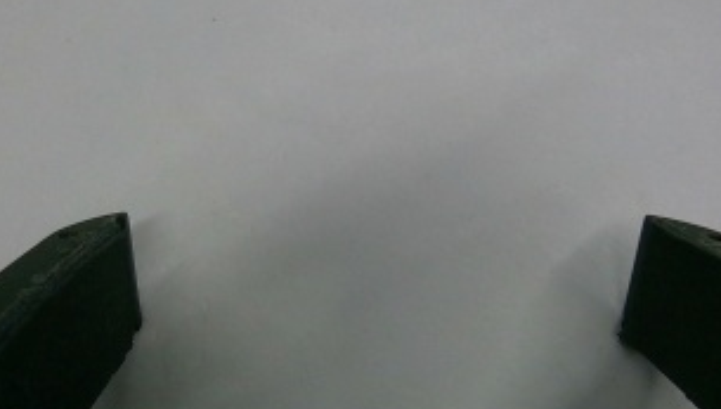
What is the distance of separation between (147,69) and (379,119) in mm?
58

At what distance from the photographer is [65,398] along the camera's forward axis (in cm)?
6.3

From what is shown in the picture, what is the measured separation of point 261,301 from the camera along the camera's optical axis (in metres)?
0.099

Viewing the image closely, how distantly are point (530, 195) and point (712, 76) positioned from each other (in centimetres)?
5.9

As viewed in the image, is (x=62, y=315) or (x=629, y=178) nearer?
(x=62, y=315)

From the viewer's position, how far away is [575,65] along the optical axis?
12.7 cm

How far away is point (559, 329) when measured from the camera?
9.9 centimetres

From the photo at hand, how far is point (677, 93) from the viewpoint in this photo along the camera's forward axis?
0.125 meters

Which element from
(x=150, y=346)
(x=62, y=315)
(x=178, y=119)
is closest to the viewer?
(x=62, y=315)

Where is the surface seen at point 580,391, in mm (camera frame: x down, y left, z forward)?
(34, -39, 94)

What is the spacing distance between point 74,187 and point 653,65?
13.9cm

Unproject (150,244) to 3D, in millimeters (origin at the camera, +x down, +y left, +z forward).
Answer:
(8, 43, 102)

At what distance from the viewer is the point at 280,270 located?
0.333ft

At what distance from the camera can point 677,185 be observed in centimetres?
11.4

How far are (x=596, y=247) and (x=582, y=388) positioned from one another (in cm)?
2.9

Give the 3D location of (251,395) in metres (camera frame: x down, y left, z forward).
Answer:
(0.034, 0.020, 0.091)

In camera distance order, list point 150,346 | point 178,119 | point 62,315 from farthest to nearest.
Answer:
1. point 178,119
2. point 150,346
3. point 62,315

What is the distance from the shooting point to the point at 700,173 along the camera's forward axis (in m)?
0.115

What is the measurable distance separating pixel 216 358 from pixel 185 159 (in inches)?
1.73

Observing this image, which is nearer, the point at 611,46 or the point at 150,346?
the point at 150,346

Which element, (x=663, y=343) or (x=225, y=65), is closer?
(x=663, y=343)

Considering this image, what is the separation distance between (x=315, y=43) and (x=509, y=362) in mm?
85

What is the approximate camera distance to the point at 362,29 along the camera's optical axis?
0.425 feet
